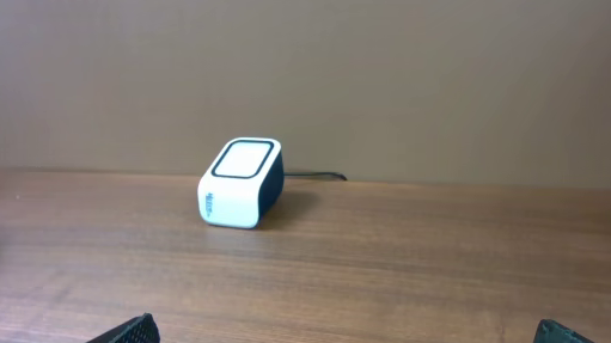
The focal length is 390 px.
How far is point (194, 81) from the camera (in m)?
0.615
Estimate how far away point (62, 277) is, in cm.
43.3
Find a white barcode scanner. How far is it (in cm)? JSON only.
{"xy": [242, 182], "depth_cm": 50.0}
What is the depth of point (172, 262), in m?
0.450
